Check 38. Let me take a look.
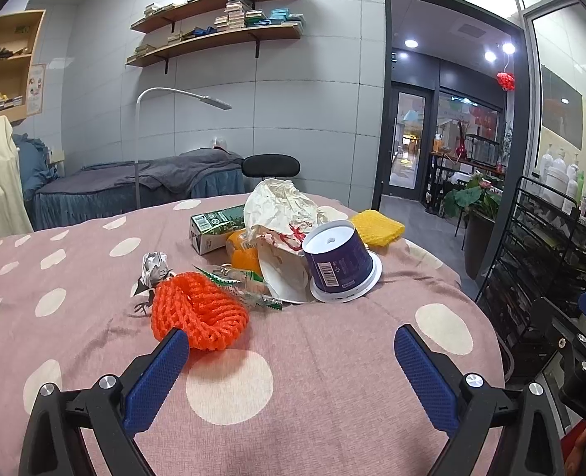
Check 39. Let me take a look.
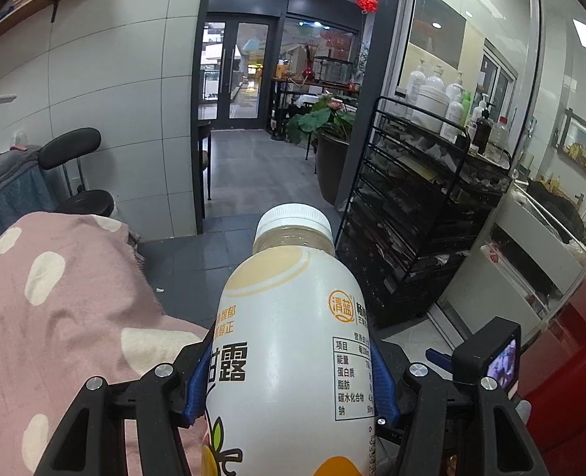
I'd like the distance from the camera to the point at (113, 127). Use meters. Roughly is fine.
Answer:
0.86
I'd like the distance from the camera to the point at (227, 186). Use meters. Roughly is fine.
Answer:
2.24
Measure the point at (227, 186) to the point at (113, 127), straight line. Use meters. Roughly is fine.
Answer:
1.40
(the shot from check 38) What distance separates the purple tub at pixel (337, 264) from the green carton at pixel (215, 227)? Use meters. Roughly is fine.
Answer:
0.19
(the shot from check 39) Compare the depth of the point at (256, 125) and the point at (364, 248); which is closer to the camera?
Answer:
point at (364, 248)
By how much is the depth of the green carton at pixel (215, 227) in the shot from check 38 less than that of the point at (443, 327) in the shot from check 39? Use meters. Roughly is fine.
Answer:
0.66
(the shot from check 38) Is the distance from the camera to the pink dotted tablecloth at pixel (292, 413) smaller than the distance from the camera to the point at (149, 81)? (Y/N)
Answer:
Y
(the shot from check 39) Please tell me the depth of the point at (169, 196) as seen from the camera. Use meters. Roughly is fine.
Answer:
1.19
